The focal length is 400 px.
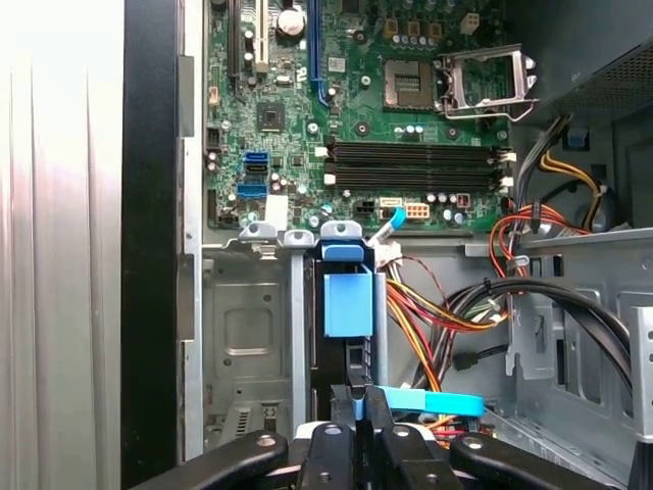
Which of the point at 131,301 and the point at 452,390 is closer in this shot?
the point at 131,301

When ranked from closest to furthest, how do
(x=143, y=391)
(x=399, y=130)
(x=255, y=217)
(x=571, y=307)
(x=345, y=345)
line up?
(x=143, y=391), (x=345, y=345), (x=571, y=307), (x=255, y=217), (x=399, y=130)

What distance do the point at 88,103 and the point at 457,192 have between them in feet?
0.98

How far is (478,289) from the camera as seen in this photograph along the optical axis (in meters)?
0.29

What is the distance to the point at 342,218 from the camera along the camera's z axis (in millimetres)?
312

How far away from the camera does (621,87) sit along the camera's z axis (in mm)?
280

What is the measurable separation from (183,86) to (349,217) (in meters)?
0.18

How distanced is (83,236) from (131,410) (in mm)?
214

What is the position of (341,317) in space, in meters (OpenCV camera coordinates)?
(0.006, 0.028, 0.167)

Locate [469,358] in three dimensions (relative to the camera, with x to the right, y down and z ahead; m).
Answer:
(0.118, 0.089, 0.332)

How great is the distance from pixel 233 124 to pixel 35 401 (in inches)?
9.97

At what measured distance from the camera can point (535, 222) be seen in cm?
29.1

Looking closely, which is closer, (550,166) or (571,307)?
(571,307)

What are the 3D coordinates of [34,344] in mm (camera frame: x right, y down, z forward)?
(-218, 70, 297)

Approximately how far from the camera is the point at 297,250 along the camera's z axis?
16.9 cm

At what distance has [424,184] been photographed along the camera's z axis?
12.46 inches

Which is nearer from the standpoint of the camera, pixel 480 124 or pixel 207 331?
pixel 207 331

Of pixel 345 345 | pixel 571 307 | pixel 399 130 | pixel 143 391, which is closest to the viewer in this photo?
pixel 143 391

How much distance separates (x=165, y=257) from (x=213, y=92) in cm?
20.1

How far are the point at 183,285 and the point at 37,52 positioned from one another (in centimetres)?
28.2

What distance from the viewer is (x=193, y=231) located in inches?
5.97

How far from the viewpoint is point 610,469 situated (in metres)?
0.24

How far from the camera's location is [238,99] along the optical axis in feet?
0.98
